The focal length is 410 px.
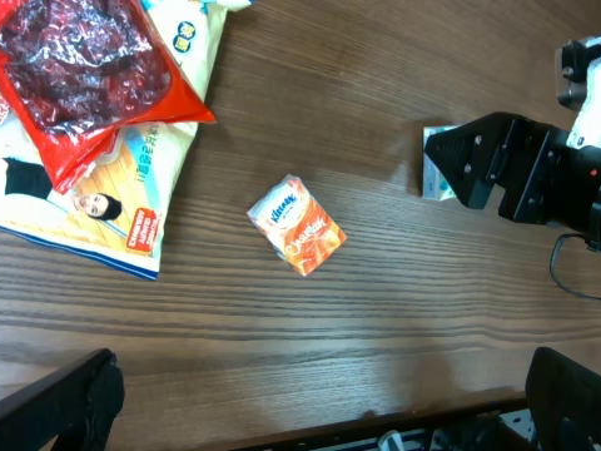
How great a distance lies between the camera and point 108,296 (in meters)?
0.32

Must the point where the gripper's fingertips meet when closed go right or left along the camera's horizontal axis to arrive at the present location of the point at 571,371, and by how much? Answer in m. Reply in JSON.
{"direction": "right", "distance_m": 0.048}

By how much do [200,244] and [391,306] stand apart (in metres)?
0.21

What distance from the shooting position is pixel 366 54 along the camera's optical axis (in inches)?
14.36

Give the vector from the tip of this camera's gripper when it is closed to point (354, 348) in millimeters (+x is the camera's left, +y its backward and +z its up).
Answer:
(-52, -324, -94)

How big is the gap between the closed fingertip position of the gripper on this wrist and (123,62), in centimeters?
22.0

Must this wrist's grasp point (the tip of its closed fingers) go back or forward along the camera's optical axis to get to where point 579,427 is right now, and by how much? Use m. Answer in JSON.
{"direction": "back", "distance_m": 0.021}

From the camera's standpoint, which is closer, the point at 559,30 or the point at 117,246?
the point at 117,246

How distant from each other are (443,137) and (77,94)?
25.1 centimetres

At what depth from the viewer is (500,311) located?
1.660 feet

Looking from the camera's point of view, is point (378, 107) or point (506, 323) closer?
point (378, 107)

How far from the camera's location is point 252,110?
333mm

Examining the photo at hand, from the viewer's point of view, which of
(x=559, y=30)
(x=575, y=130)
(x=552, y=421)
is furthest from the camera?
(x=559, y=30)

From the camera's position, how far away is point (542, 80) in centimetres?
46.4

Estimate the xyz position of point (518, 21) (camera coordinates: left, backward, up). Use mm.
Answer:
(-241, -432, 225)

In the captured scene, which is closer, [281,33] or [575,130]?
[575,130]

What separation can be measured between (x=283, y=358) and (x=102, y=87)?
10.72 inches

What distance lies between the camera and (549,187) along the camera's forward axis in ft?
0.86

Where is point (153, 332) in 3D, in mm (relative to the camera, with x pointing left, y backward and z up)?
(118, -334, -86)

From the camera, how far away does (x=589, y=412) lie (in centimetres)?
7.0

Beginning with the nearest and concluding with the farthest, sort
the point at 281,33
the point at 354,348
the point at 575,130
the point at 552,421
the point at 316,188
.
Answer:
the point at 552,421 < the point at 575,130 < the point at 281,33 < the point at 316,188 < the point at 354,348

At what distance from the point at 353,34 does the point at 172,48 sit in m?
0.17

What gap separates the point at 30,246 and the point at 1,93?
0.11 m

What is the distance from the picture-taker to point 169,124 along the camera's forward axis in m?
0.28

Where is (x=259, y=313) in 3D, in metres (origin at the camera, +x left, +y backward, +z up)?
(0.036, -0.368, -0.079)

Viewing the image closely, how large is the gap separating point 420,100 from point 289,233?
194mm

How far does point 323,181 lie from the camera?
0.37m
